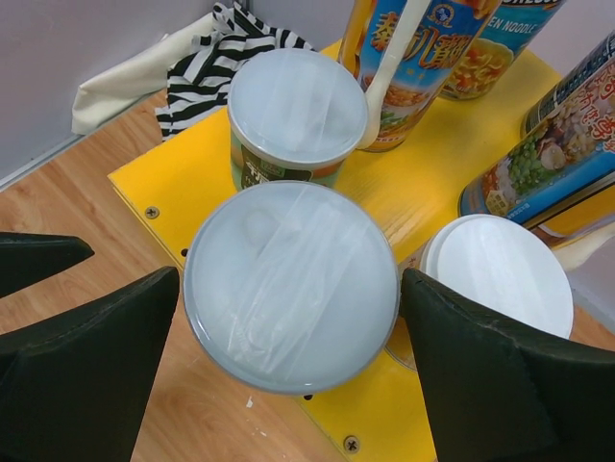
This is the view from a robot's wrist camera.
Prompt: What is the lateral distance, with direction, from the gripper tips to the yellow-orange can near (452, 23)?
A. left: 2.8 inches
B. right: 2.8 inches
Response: B

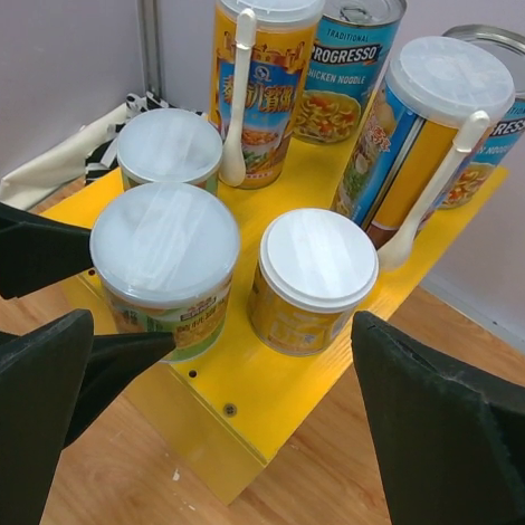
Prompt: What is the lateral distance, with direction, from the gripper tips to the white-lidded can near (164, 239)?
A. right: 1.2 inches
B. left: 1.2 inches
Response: B

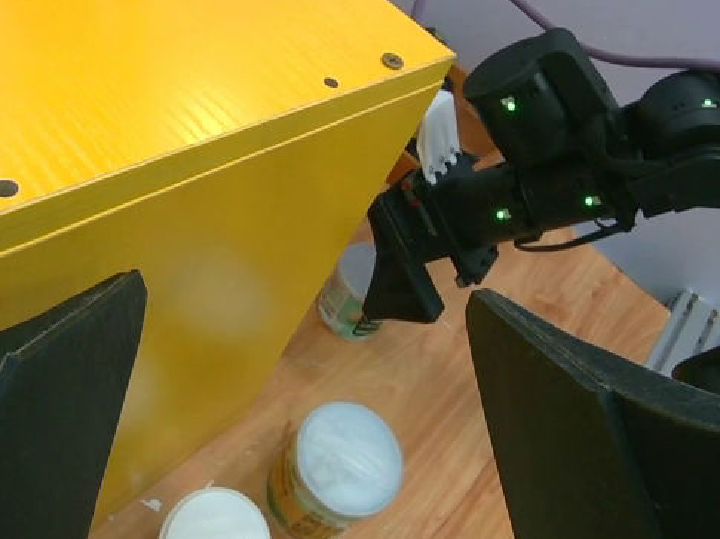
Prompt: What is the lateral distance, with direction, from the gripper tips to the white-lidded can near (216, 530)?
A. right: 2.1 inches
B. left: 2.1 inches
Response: B

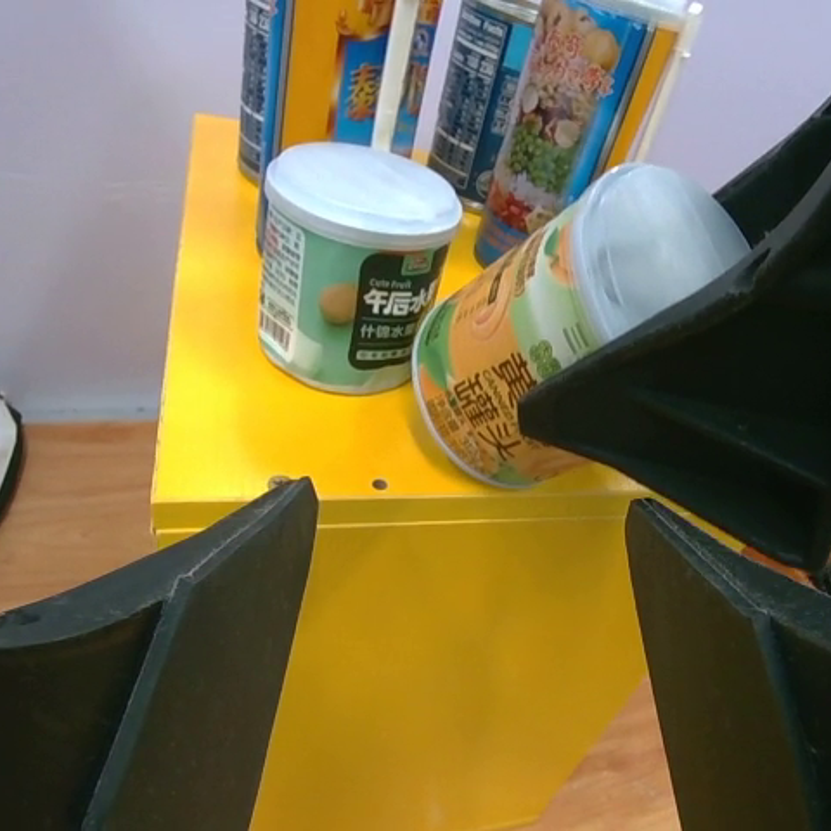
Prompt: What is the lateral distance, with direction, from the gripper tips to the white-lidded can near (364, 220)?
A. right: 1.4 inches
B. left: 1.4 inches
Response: B

